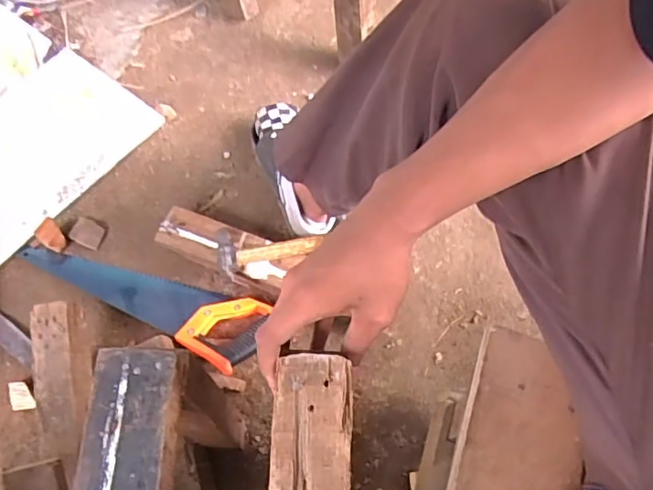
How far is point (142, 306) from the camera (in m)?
0.81
